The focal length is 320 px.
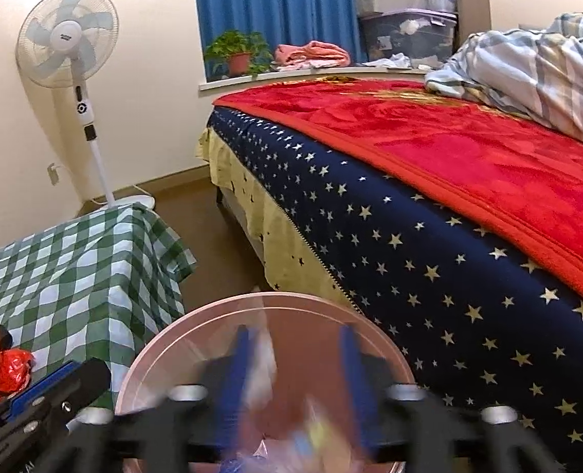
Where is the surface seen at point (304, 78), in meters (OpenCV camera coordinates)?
(0.066, -0.858, 1.565)

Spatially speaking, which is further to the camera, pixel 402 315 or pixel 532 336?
pixel 402 315

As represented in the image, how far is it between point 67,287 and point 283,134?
36.3cm

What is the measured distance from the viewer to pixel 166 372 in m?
0.271

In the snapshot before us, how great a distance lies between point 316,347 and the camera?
31.9cm

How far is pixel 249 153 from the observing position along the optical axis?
1.778 feet

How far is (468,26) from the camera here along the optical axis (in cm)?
168.7

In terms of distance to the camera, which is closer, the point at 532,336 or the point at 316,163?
the point at 532,336

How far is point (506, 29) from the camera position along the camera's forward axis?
1.637 meters

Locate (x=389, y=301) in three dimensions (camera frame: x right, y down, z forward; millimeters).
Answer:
(79, 52, 244)

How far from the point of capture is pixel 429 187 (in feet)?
0.678

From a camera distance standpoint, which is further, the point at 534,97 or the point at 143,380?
the point at 534,97

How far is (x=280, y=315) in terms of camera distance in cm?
32.4

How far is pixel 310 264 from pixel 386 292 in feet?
0.458

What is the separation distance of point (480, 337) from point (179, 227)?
3.969 ft

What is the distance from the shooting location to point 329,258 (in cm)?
32.6

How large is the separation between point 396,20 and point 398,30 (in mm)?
76
